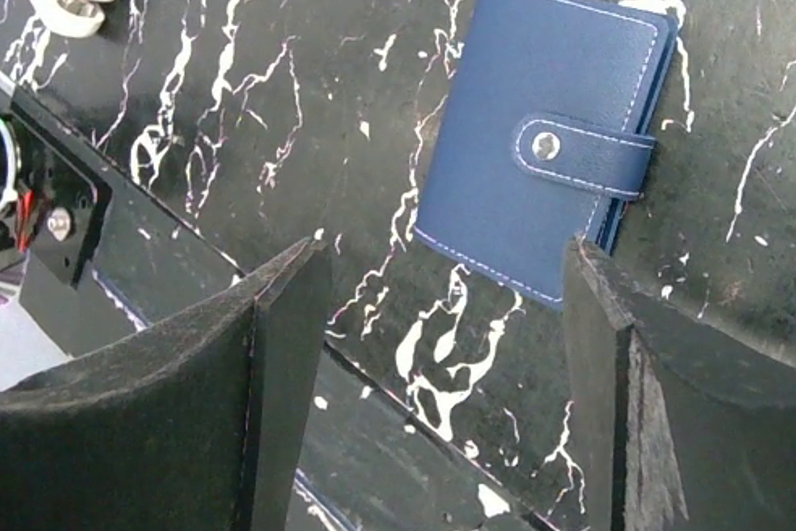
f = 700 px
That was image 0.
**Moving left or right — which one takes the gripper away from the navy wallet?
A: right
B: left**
B

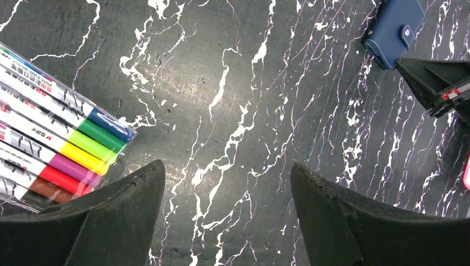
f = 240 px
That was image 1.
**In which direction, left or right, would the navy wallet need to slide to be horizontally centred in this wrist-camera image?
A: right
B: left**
B

